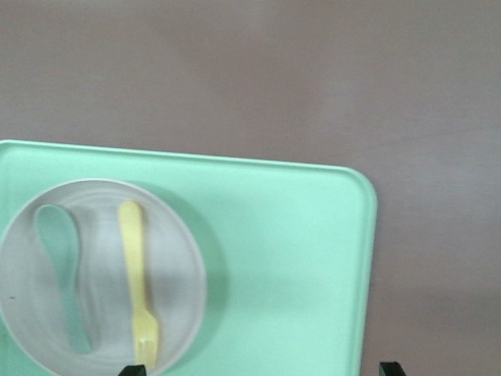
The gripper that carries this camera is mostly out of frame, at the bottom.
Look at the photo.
The spoon at pixel (56, 226) — how much sideways and how much up or down to line up? 8.1 inches to the left and 1.5 inches up
Move the jaws to point at the tray at pixel (282, 231): how far each way? 0.2 inches to the right and 1.2 inches up
How far ahead of the fingertips is the tray at pixel (282, 231), measured along the gripper's pointing direction? 8.5 inches
What is the forward (approach-axis) distance from the jaw tips to the spoon at pixel (56, 226)? 8.2 inches
